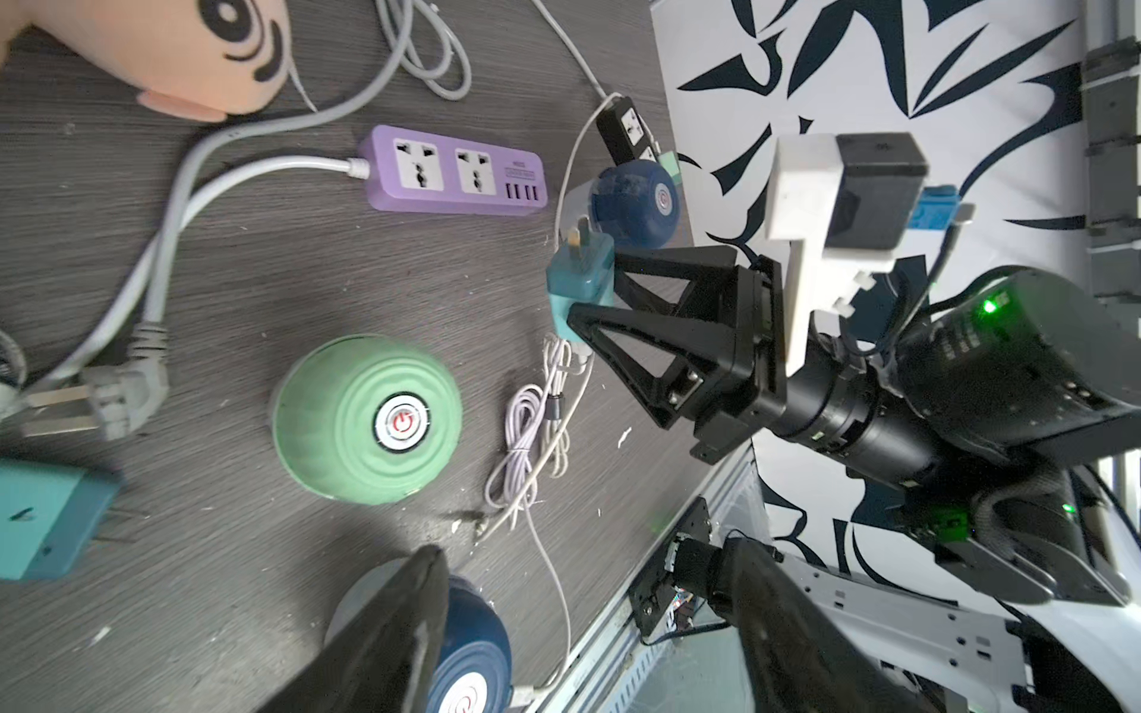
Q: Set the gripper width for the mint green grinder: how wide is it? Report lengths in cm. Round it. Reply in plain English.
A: 10 centimetres, roughly.
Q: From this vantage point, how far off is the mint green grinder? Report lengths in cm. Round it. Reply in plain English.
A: Estimated at 19 centimetres.
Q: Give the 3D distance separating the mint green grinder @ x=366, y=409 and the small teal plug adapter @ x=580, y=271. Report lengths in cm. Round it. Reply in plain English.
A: Estimated: 12 centimetres.
